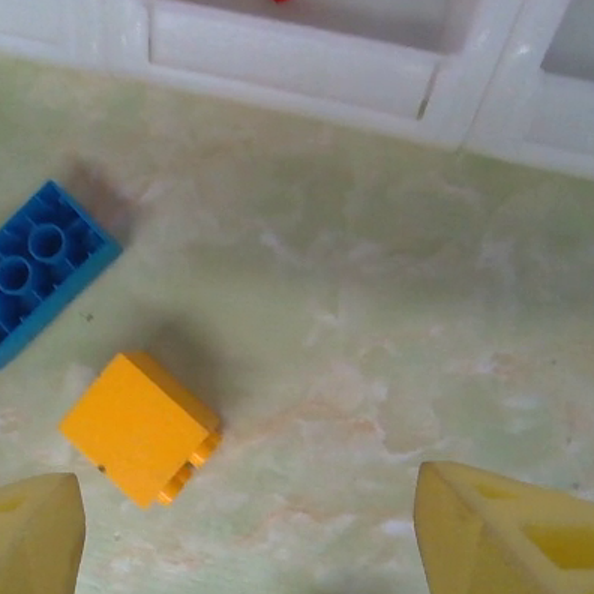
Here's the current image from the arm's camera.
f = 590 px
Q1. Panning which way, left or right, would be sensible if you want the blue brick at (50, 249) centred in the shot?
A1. Left.

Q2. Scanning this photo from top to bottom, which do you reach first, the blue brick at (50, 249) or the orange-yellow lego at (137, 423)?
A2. The blue brick.

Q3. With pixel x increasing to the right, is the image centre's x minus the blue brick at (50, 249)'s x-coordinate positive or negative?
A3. Positive.

